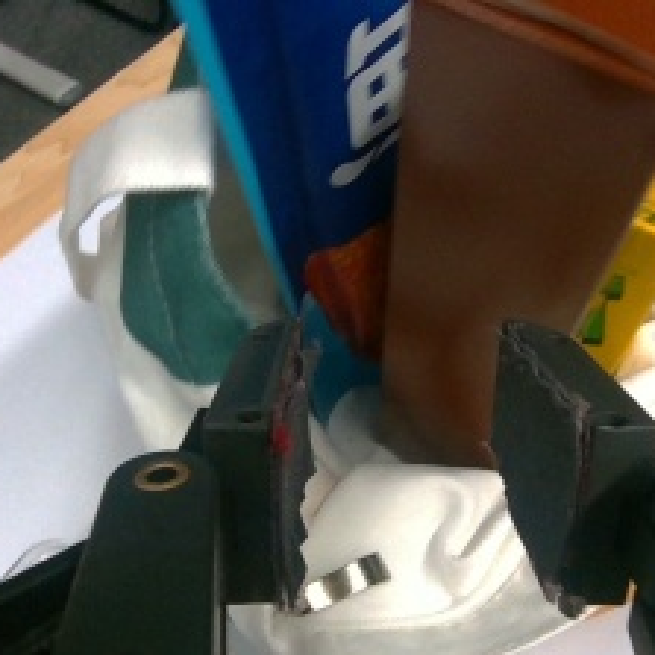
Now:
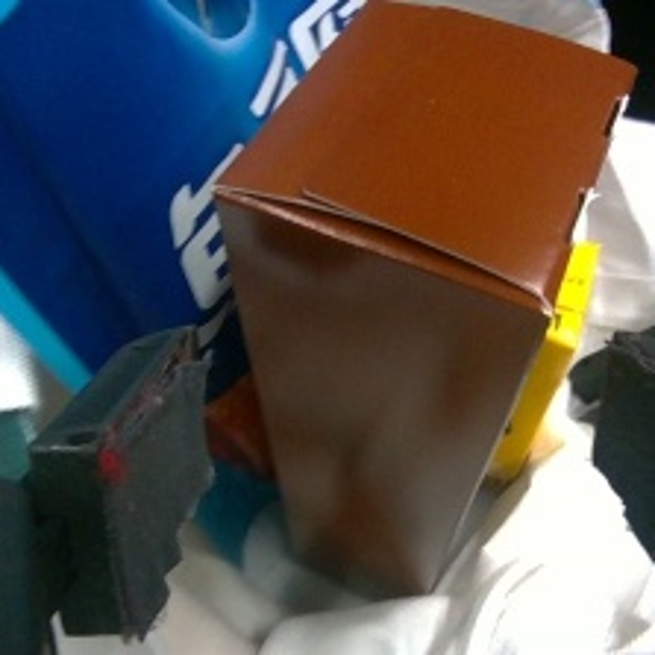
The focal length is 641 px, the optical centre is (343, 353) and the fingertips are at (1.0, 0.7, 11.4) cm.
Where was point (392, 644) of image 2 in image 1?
[461, 495]
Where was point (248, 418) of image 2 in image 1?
[366, 274]
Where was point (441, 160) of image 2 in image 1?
out of view
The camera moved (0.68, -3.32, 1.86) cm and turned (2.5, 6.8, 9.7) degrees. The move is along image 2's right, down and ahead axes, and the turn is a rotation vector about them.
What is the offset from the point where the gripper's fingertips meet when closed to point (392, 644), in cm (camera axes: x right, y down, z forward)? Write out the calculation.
In image 1: (461, 495)
Lens distortion: small
Without the rotation = (461, 495) rotated by (-2.5, -6.8, -9.7) degrees = (409, 506)
Shift in y = 506 - 644 = -138 px
Pixels from centre = 506 - 353 = 153 px
Depth = (focal length × move down - pixels from centre × move ahead) / shift = (641 × (-3.32) - 153 × 1.86) / (-138) = (-2128.12 - 284.58) / (-138) = -2412.7 / (-138) = 17.5 cm
Right of the camera = (x - centre x) × depth / focal length = (392 - 343) × 17.5 / 641 = 1.3 cm
Down from the camera = (y - centre y) × depth / focal length = (644 - 353) × 17.5 / 641 = 7.9 cm
From the fingertips = (right, down, depth) - fingertips = (1.3, 7.9, 17.5) - (1.0, 0.7, 11.4) = (0.3, 7.2, 6.1) cm
Between the fingers? no
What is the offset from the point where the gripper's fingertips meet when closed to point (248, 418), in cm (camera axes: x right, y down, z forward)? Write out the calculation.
In image 1: (366, 274)
Lens distortion: small
Without the rotation = (366, 274) rotated by (-2.5, -6.8, -9.7) degrees = (279, 306)
Shift in y = 306 - 418 = -112 px
Pixels from centre = 306 - 353 = -47 px
Depth = (focal length × move down - pixels from centre × move ahead) / shift = (641 × (-3.32) - (-47) × 1.86) / (-112) = (-2128.12 - (-87.42)) / (-112) = -2040.7 / (-112) = 18.2 cm
Right of the camera = (x - centre x) × depth / focal length = (248 - 343) × 18.2 / 641 = -2.7 cm
Down from the camera = (y - centre y) × depth / focal length = (418 - 353) × 18.2 / 641 = 1.8 cm
From the fingertips = (right, down, depth) - fingertips = (-2.7, 1.8, 18.2) - (1.0, 0.7, 11.4) = (-3.7, 1.1, 6.8) cm
Between the fingers? no
